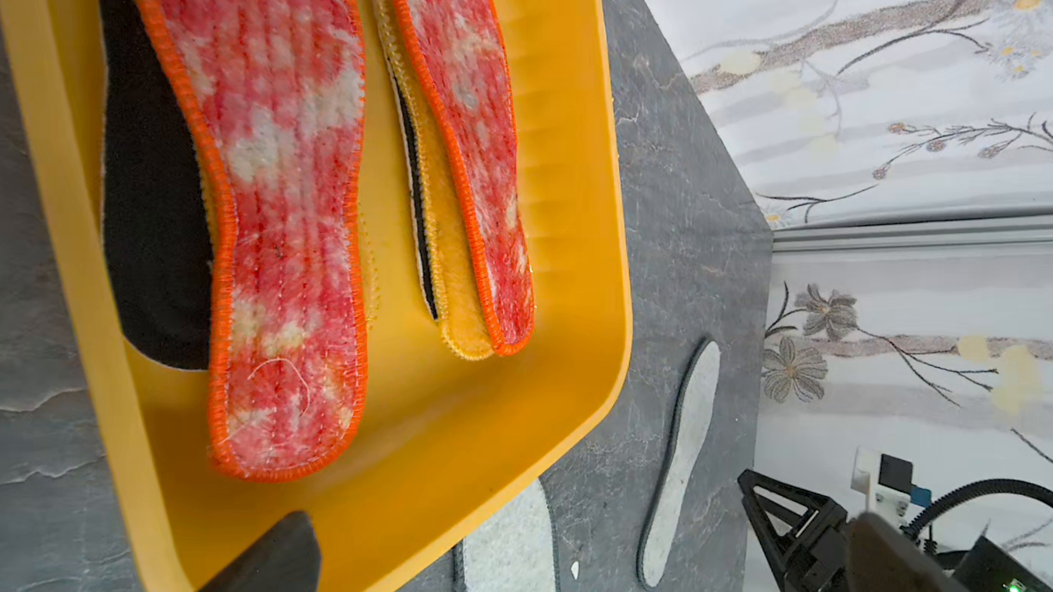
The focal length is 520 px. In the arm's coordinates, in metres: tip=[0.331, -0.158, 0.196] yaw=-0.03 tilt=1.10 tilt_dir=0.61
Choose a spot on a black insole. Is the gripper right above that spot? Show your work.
Black insole: pixel (157, 241)
Where the gripper would land: (212, 433)
Error right in the image ≈ -0.014 m
Error up in the image ≈ 0.063 m
Image right, in the arm's axes = (cos(yaw), sin(yaw)) = (cos(-0.03), sin(-0.03)) = (1.000, -0.030)
Image up, in the arm's axes = (-sin(yaw), cos(yaw)) = (0.030, 1.000)
Move = error right × image right + error up × image up = -0.014 × (1.000, -0.030) + 0.063 × (0.030, 1.000) = (-0.012, 0.063) m
Goal = tip + move = (0.331, -0.158) + (-0.012, 0.063) = (0.319, -0.095) m
Distance to move = √((-0.012)² + 0.063²) = 0.064 m
Lined up (within 0.02 m)? 0.064 ≥ 0.02, so no
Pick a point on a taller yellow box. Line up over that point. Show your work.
Taller yellow box: pixel (464, 427)
Where the gripper would land: (212, 433)
Error right in the image ≈ 0.118 m
Error up in the image ≈ -0.019 m
Image right, in the arm's axes = (cos(yaw), sin(yaw)) = (cos(-0.03), sin(-0.03)) = (1.000, -0.030)
Image up, in the arm's axes = (-sin(yaw), cos(yaw)) = (0.030, 1.000)
Move = error right × image right + error up × image up = 0.118 × (1.000, -0.030) + (-0.019) × (0.030, 1.000) = (0.117, -0.023) m
Goal = tip + move = (0.331, -0.158) + (0.117, -0.023) = (0.448, -0.181) m
Distance to move = √(0.117² + (-0.023)²) = 0.119 m
Lined up before the move (within 0.02 m)? 0.119 ≥ 0.02, so no
